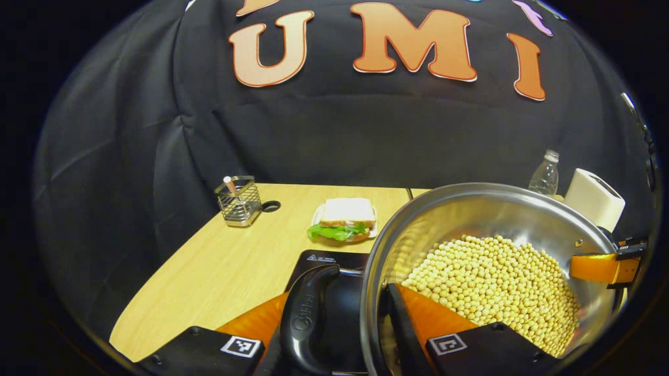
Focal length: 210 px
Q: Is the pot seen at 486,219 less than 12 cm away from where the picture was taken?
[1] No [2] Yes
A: 1
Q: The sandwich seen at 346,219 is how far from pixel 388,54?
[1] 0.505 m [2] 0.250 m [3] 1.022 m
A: 1
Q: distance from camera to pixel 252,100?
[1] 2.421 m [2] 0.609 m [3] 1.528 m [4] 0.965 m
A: 2
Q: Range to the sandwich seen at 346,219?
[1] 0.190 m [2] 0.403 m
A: 2
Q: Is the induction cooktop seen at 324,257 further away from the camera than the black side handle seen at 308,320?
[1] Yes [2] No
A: 1
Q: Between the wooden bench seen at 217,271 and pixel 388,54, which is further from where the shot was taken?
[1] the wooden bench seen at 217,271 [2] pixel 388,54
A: 2
